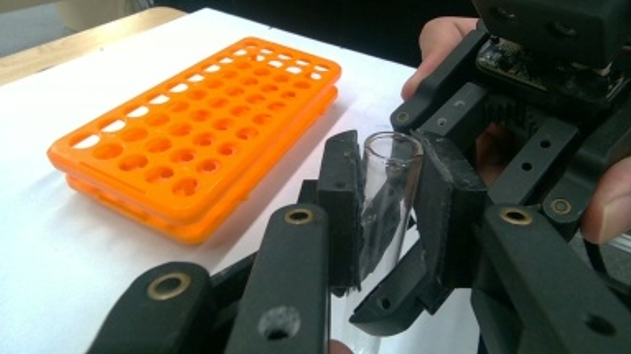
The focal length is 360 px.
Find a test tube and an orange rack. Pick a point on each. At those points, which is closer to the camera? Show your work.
Test tube: at (399, 170), depth ≈ 8.4 cm
Orange rack: at (170, 158), depth ≈ 24.8 cm
Depths: 8.4 < 24.8
Closer to the camera: test tube
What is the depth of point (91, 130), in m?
0.26
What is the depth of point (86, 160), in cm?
23.5
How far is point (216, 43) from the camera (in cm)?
49.4
